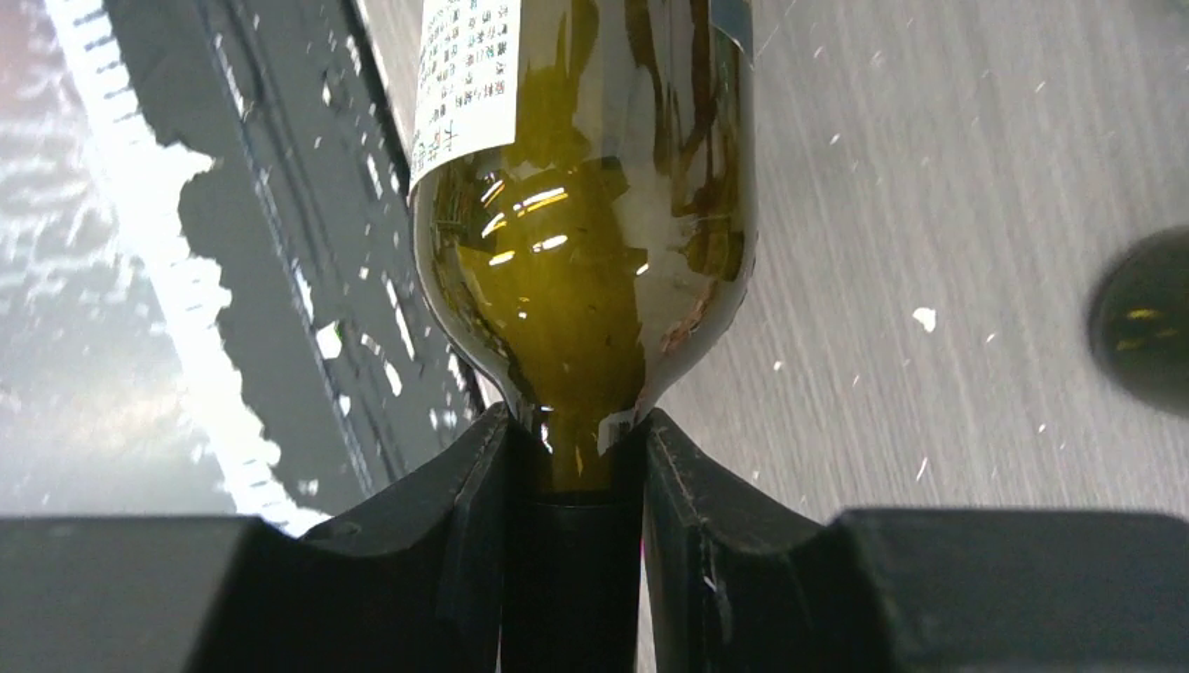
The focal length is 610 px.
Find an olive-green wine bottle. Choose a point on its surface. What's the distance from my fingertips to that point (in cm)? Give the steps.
Where the fingertips would meet: pixel (574, 417), depth ≈ 14.9 cm
Olive-green wine bottle: pixel (583, 143), depth ≈ 10.0 cm
Ahead = object depth - fingertip depth = 10.0 - 14.9 = -4.9 cm
Right of the fingertips ≈ 0.2 cm
Down from the fingertips ≈ -5.1 cm
Straight-line distance = sqrt(ahead^2 + right^2 + down^2) = sqrt((-4.9)^2 + 0.2^2 + (-5.1)^2) = 7.1 cm
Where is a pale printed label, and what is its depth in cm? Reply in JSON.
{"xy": [464, 122], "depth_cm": 10.5}
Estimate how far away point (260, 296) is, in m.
0.273
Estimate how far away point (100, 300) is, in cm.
28.0
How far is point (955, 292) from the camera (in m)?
0.248
